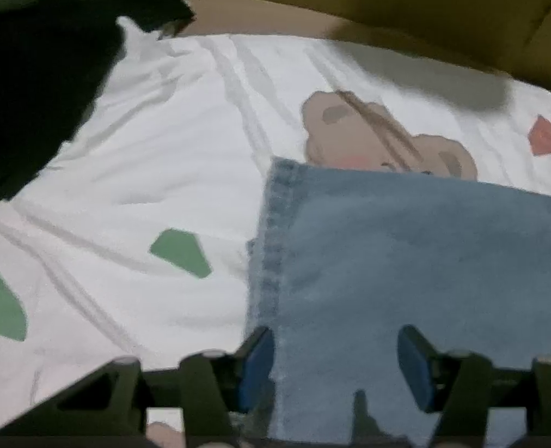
How much further from the camera does the white printed bed sheet at (175, 140) appear to be than pixel (349, 249)? Tell me briefly.
9.8 centimetres farther.
Would you say pixel (193, 406) is behind pixel (322, 256), depth-wise, from the camera's view?
No
what is distance of pixel (231, 337) to the camera
Tell me briefly.
Estimated at 32.2 centimetres.
What's the distance from my viewpoint to the black garment at (1, 118)? Tell me briefly.
About 34.7 centimetres.
